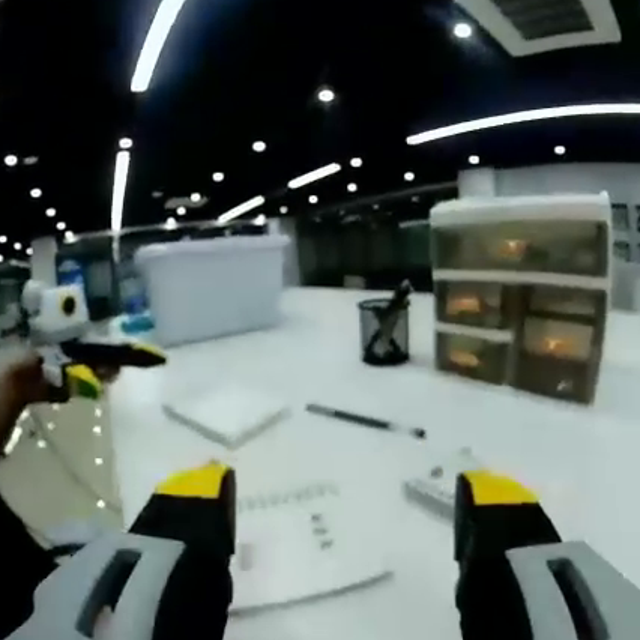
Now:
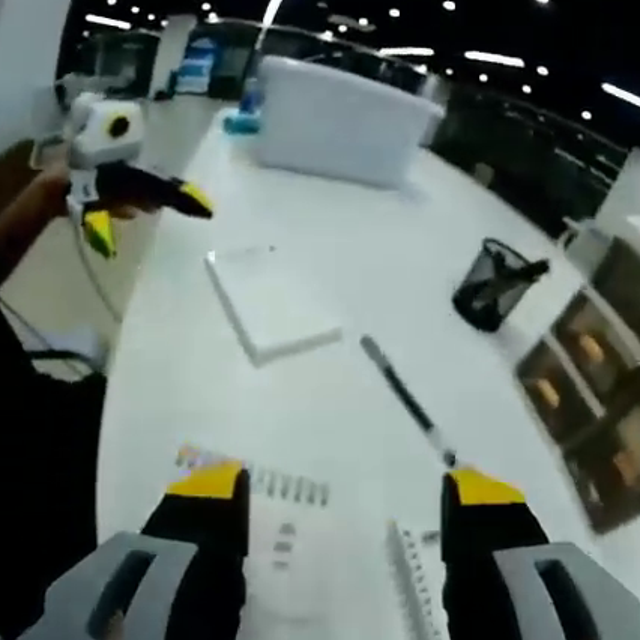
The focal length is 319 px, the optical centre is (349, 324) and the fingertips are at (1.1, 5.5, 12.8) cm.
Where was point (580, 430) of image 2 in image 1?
[506, 359]
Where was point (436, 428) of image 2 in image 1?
[393, 422]
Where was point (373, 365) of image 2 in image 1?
[323, 416]
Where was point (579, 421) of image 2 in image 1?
[500, 355]
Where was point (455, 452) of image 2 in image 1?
[422, 428]
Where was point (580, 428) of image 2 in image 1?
[505, 358]
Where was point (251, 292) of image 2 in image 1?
[207, 409]
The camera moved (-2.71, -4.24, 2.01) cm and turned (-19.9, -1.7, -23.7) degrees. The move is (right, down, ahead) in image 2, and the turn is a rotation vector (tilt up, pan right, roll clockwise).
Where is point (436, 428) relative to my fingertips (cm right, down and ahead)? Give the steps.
In image 1: (393, 422)
Lens distortion: too large to triangulate
Depth by eye ≈ 26.2 cm
Right of the camera ≈ 7.6 cm
Down from the camera ≈ 9.2 cm
From the fingertips = (right, down, depth) - fingertips = (7.6, 9.2, 26.2) - (1.1, 5.5, 12.8) = (6.5, 3.7, 13.4) cm
Between the fingers? no
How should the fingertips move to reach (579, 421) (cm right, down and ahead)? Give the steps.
In image 1: (500, 355)
Lens distortion: too large to triangulate
Depth by eye ≈ 25.2 cm
Right of the camera ≈ 23.4 cm
Down from the camera ≈ 9.9 cm
From the fingertips = (right, down, depth) - fingertips = (23.4, 9.9, 25.2) - (1.1, 5.5, 12.8) = (22.3, 4.4, 12.4) cm
Between the fingers? no
